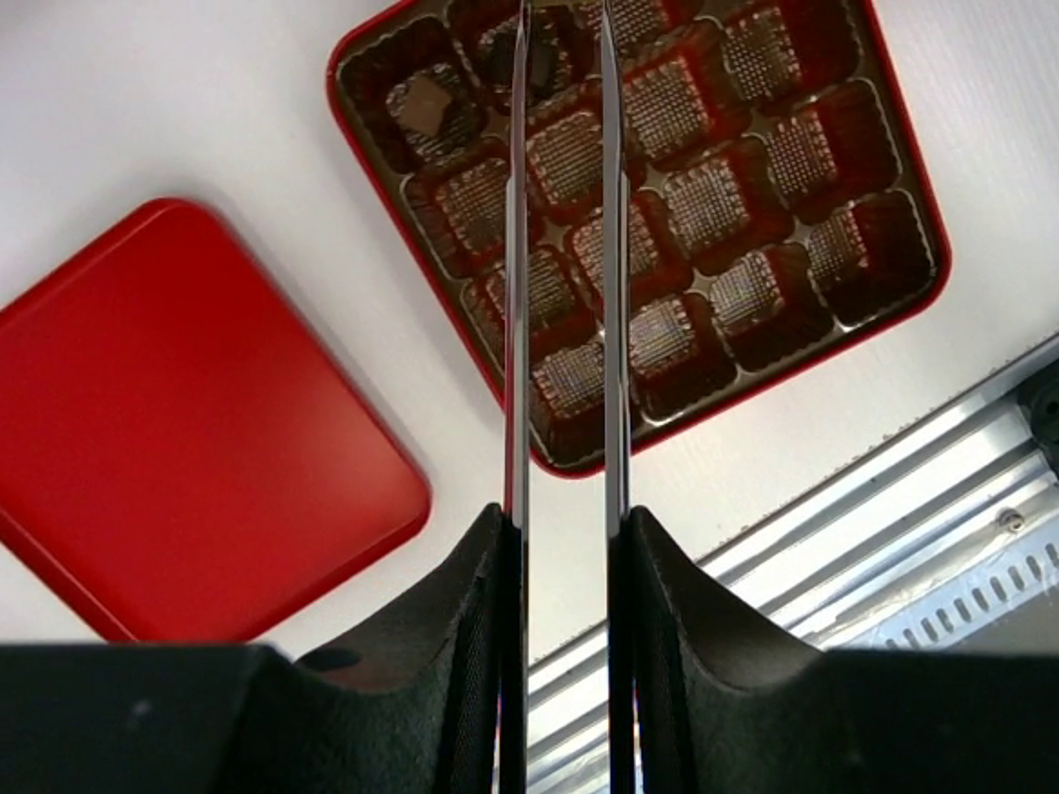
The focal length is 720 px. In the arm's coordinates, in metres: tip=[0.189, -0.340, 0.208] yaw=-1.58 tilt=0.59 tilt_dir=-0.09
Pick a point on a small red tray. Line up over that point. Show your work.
Small red tray: pixel (200, 476)
Where the gripper would land: (548, 366)
Gap right in the image ~ -0.166 m
Gap up in the image ~ -0.054 m
Image right, in the arm's axes = (cos(yaw), sin(yaw)) = (cos(-1.58), sin(-1.58)) = (-0.009, -1.000)
Image up, in the arm's axes = (-sin(yaw), cos(yaw)) = (1.000, -0.009)
Move = gap right * image right + gap up * image up = -0.166 * (-0.009, -1.000) + (-0.054) * (1.000, -0.009) = (-0.053, 0.166) m
New position = tip + move = (0.189, -0.340) + (-0.053, 0.166) = (0.136, -0.174) m
Length of the move = sqrt((-0.053)**2 + 0.166**2) = 0.174 m
Lined up before the move (within 0.02 m)? 0.174 >= 0.02, so no
